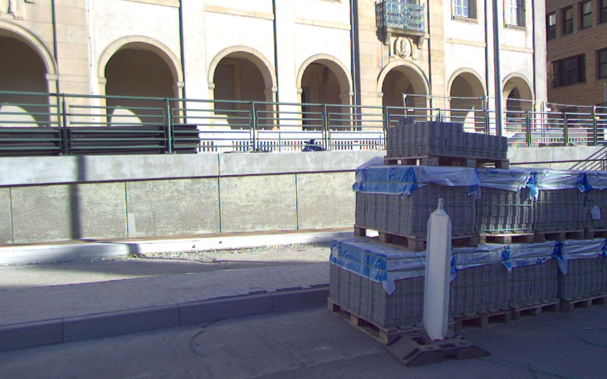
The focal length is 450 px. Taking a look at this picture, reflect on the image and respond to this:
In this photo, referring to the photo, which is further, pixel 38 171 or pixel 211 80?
pixel 211 80

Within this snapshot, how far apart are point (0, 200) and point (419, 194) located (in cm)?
821

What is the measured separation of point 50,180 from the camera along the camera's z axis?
30.5 ft

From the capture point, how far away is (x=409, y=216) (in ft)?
14.1

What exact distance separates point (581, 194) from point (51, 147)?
9448 mm

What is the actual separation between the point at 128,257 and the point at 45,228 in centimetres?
190

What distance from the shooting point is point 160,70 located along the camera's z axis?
692 inches

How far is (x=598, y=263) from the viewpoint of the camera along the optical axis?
5441mm

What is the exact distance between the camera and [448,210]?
445 cm

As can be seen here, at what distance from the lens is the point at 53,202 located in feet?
30.6

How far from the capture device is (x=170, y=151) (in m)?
10.2

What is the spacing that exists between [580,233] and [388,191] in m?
2.62

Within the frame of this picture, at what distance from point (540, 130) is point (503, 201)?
1838cm

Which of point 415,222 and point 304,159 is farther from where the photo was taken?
point 304,159

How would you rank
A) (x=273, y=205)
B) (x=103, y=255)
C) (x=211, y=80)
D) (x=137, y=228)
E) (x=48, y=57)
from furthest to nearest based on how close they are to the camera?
(x=211, y=80)
(x=48, y=57)
(x=273, y=205)
(x=137, y=228)
(x=103, y=255)

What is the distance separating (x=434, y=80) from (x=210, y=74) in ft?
32.3

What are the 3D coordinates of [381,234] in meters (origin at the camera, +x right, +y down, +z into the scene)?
(0.83, 0.45, 4.75)

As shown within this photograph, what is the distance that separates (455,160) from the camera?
4.85 metres

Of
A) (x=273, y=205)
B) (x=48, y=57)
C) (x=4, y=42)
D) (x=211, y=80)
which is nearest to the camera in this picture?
(x=273, y=205)

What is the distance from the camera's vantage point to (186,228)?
1051 cm

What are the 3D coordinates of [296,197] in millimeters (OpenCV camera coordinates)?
(-154, 191, 11709)

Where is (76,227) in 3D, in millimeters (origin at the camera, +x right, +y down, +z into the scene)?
(-4552, 738, 9535)

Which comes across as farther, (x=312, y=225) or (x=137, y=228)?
(x=312, y=225)
